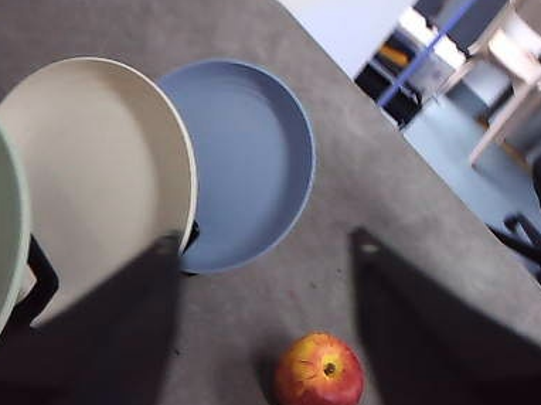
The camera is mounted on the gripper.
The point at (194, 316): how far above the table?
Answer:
0 millimetres
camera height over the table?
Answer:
468 millimetres
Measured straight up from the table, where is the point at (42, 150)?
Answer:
94 millimetres
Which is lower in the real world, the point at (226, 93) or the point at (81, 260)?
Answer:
the point at (81, 260)
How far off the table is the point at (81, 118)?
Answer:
132 millimetres
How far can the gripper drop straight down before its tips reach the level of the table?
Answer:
377 millimetres
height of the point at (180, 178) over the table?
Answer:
177 millimetres
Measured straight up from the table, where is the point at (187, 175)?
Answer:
184 millimetres
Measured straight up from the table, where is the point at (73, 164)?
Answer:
105 millimetres
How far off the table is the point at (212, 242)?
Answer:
61 millimetres
